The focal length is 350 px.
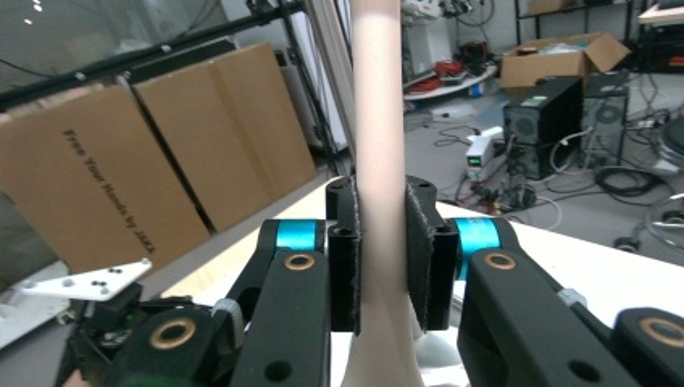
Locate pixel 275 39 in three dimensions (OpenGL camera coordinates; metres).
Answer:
(-0.406, 0.927, -2.113)

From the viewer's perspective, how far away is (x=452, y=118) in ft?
8.376

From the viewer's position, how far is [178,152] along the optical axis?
6.006ft

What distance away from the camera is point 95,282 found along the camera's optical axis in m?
0.322

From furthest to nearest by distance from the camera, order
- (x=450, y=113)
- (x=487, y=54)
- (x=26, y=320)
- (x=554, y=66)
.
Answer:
(x=487, y=54) → (x=450, y=113) → (x=554, y=66) → (x=26, y=320)

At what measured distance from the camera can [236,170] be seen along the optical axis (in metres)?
2.029

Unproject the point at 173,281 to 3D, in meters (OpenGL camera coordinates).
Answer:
(-0.861, -0.454, -1.782)

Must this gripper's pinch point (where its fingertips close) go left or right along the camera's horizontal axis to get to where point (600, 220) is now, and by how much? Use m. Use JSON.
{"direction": "right", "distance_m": 0.980}

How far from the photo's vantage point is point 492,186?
167.6 cm

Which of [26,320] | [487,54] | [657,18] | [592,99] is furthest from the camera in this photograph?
[487,54]

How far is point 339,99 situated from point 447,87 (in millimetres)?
2734

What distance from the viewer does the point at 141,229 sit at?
71.13 inches

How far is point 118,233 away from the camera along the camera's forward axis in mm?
1747

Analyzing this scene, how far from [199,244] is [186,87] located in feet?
2.834

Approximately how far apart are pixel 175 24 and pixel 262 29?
0.858 metres

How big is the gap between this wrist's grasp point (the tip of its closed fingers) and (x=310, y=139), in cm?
228.1

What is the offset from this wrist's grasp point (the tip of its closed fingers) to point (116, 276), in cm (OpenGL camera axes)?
(-22.0, -7.2, -21.5)

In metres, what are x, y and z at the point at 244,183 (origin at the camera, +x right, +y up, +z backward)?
(-0.580, 0.057, -2.082)

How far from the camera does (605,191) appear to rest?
56.48 inches

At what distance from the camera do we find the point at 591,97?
56.19 inches

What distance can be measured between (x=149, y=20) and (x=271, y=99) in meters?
1.165

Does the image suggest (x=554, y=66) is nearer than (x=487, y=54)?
Yes

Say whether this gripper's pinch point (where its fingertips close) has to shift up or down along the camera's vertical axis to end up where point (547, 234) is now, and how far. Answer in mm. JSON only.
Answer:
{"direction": "down", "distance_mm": 49}

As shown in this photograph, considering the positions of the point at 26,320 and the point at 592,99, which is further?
the point at 26,320

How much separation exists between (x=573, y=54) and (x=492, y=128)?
625 mm

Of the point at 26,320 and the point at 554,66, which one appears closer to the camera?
the point at 26,320

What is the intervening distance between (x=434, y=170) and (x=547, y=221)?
0.711m
